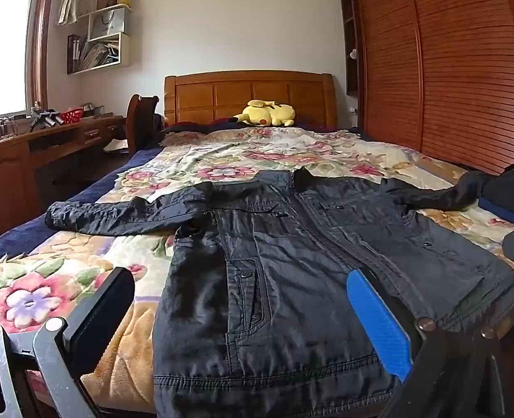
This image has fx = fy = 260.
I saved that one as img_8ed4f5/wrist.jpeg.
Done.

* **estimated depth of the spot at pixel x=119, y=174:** 867 mm.
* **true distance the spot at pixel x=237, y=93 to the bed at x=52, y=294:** 1910 mm.
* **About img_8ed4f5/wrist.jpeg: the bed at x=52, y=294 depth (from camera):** 249 mm.
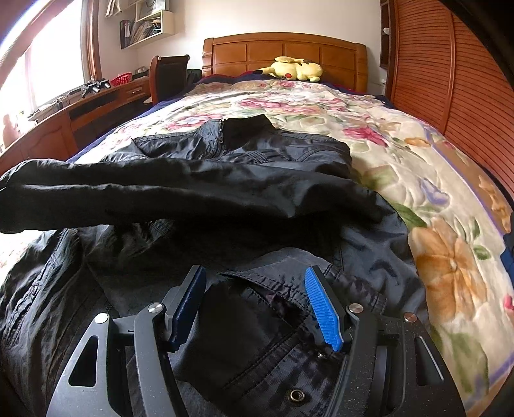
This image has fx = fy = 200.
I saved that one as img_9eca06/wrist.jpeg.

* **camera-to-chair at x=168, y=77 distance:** 986 mm.
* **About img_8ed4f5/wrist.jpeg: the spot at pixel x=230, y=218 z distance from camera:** 488 mm.
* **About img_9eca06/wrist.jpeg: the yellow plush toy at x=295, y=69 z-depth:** 1125 mm.
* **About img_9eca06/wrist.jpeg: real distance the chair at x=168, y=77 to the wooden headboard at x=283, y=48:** 933 mm.
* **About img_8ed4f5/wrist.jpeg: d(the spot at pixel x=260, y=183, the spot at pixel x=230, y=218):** 216 mm.
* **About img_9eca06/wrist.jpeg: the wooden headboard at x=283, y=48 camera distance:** 1180 mm.
